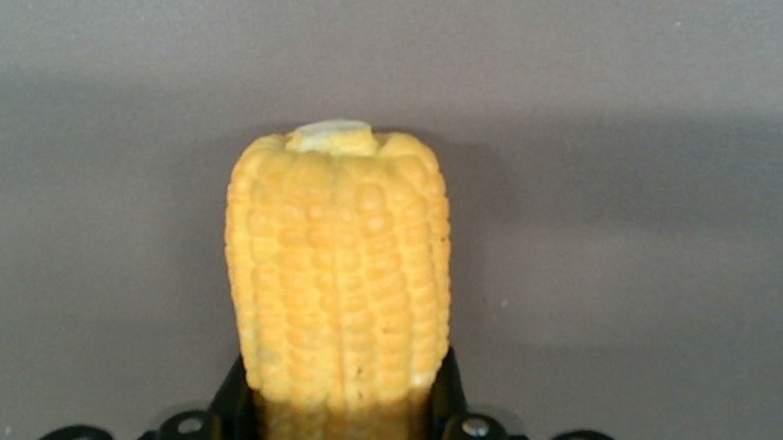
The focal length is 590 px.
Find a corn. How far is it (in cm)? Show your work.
Pixel: (337, 207)
Opposite edges: (237, 324), (448, 324)
Apparent span = 448 - 237 = 211 px
Real span ≈ 4.8 cm
Distance = focal length · real span / apparent span = 590 · 4.8 / 211 = 13.4 cm
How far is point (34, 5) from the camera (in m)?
0.156
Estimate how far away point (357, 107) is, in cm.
15.6
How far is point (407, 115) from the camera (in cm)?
15.6
